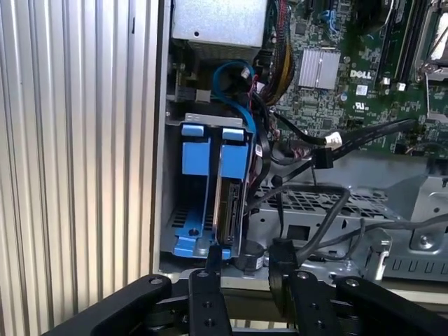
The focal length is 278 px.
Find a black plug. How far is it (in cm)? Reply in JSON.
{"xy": [323, 158], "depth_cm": 18.2}
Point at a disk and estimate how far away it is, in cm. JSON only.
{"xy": [229, 204], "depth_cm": 23.5}
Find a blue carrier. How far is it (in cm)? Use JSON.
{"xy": [234, 156], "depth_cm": 21.9}
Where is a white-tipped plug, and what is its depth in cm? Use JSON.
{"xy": [334, 139], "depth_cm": 22.9}
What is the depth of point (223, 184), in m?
0.230
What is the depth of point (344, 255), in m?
0.301
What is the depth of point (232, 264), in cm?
24.9
